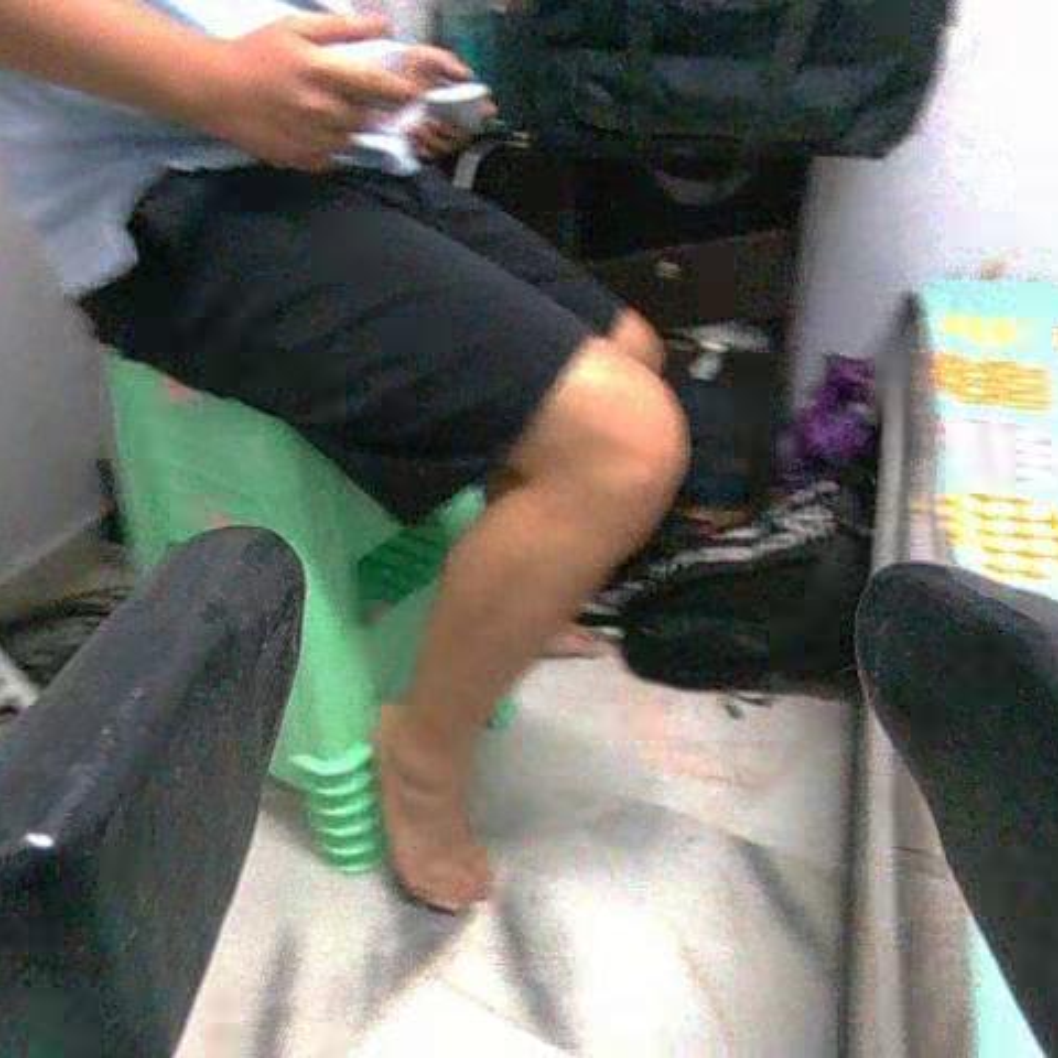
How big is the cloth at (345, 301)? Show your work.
True span ≈ 31.2 cm
Opposite edges: (155, 187), (531, 413)
Span in the image = √((531 − 155)² + (413 − 187)²) = 439 px
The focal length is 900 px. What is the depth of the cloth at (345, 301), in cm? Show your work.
Depth = focal length × true span / span in the image = 900 × 31.2 / 439 = 64.0 cm
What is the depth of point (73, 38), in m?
0.534
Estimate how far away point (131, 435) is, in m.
0.828
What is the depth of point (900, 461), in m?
0.940
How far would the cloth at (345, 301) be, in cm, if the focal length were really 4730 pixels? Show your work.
Depth = focal length × true span / span in the image = 4730 × 31.2 / 439 = 336.2 cm
